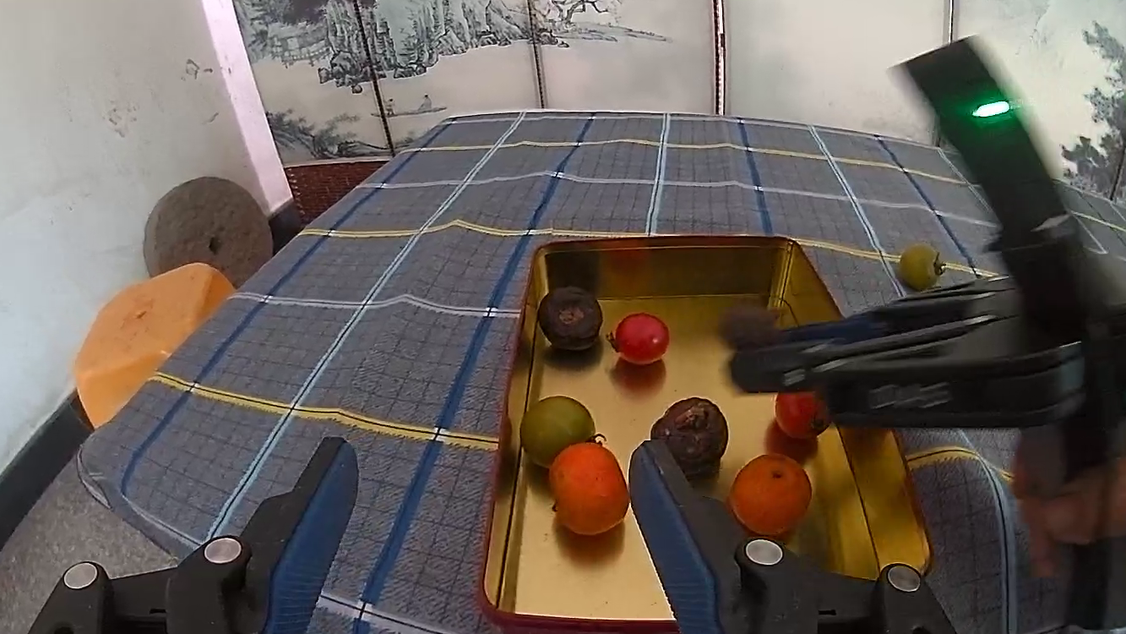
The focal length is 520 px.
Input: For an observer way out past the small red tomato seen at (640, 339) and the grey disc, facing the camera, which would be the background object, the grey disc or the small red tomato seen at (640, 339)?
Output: the small red tomato
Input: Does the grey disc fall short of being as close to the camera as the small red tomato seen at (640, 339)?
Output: yes
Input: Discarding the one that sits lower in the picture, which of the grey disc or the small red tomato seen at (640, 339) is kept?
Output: the grey disc
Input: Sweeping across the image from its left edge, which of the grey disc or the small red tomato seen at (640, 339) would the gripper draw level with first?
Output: the grey disc
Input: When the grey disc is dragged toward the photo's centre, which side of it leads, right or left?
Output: right
